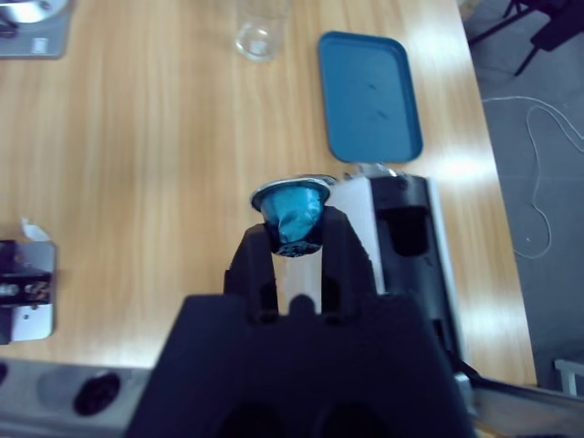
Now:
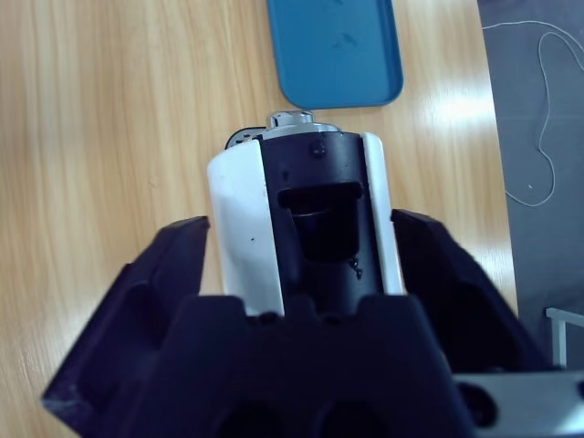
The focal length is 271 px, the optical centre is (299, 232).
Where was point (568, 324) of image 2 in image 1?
[577, 376]
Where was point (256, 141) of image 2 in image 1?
[364, 178]
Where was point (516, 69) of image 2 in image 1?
[507, 137]
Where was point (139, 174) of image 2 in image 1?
[217, 206]
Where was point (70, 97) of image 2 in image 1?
[171, 143]
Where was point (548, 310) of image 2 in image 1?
[557, 362]
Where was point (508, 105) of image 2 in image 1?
[502, 167]
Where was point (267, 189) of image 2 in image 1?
[374, 208]
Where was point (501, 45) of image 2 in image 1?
[492, 116]
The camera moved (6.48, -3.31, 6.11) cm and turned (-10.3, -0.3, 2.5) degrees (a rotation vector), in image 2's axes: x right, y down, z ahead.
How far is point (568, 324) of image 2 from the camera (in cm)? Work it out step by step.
Same point in image 1: (577, 376)
Lens distortion: too large to triangulate
Estimated depth ≈ 144.5 cm
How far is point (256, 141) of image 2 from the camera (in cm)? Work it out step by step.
Same point in image 1: (364, 178)
Lens distortion: small
With the camera's turn undone = (364, 178) rotated by (10.3, 0.3, -2.5) degrees = (366, 122)
Shift in x = 366 − 256 = 110 px
Pixels from centre = 366 − 299 = 67 px
Depth = (focal length × move right − pixels from centre × move ahead) ÷ shift = (271 × 6.48 − 67 × 6.11) ÷ 110 = (1756.08 − 409.37) ÷ 110 = 1346.71 ÷ 110 = 12.2 cm
